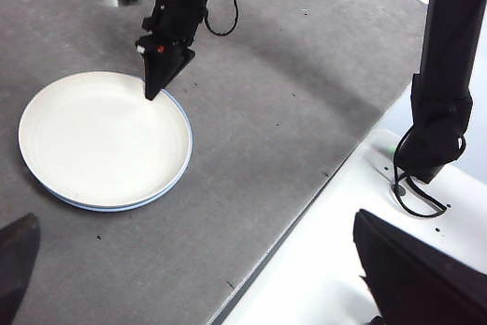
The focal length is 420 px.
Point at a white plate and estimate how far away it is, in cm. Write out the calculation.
Pixel: (109, 149)
Opposite edges: (19, 141), (192, 141)
Size in pixels = 192 - 19 = 173 px
True size ≈ 22.3 cm
Depth = focal length · true size / size in pixels = 420 · 22.3 / 173 = 54.1 cm
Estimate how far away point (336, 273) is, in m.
0.509
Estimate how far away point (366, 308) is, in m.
0.486
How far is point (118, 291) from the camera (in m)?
0.455
